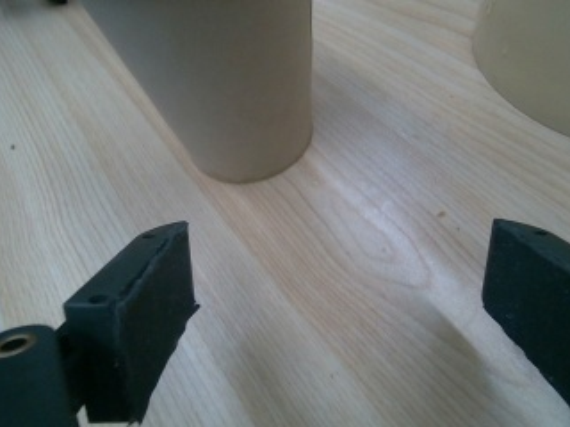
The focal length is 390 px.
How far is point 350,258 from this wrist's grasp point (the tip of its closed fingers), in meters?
0.020

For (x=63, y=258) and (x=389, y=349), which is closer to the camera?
(x=389, y=349)

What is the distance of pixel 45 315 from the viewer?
0.439 ft

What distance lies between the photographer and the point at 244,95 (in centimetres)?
11.8

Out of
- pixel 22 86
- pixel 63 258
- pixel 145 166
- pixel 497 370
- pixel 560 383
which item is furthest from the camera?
pixel 22 86

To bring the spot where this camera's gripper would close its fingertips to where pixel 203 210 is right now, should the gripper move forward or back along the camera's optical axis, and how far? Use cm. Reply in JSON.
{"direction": "forward", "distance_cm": 3.7}

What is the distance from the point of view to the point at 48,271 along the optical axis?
0.474 ft

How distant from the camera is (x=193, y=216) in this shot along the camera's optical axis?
148 mm

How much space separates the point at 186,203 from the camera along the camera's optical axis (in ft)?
0.497

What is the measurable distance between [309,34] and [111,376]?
10.7cm

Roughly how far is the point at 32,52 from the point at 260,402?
239 mm

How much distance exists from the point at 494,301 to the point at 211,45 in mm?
94

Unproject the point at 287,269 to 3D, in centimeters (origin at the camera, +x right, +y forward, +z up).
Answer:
(0.1, 13.0, -1.9)

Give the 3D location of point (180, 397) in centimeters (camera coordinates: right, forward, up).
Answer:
(-3.0, 11.3, -5.3)

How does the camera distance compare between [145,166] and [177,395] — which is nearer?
[177,395]

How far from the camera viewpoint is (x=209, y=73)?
4.26 inches

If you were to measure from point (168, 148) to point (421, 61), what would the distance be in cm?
12.2

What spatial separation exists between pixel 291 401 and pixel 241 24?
0.333ft

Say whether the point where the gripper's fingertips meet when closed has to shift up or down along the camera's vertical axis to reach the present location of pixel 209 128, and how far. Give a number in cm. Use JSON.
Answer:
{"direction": "up", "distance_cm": 3.4}

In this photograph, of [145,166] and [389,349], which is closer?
[389,349]

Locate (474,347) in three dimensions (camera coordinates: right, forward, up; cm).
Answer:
(5.4, 10.7, -3.8)

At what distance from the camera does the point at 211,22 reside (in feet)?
0.310

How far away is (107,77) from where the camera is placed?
0.207m

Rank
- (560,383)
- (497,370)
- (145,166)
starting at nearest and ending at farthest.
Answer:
(560,383)
(497,370)
(145,166)

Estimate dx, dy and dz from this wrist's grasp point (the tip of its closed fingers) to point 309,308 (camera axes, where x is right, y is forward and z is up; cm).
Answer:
(-0.7, 1.0, -2.3)

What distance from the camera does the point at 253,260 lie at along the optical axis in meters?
0.134

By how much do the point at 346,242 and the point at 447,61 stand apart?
0.106 m
